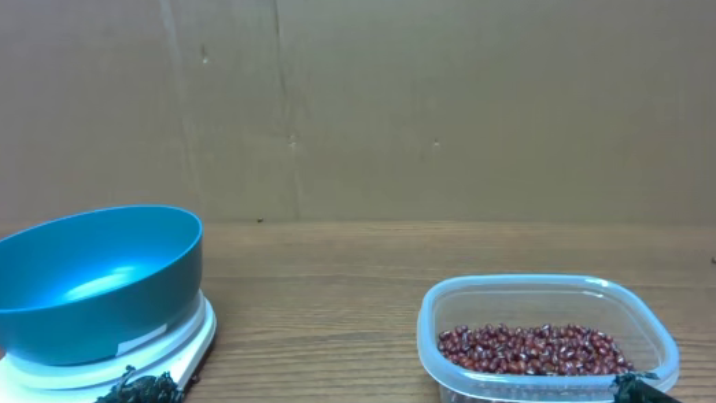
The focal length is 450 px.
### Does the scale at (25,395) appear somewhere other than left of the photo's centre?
No

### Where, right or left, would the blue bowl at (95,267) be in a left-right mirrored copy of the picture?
Right

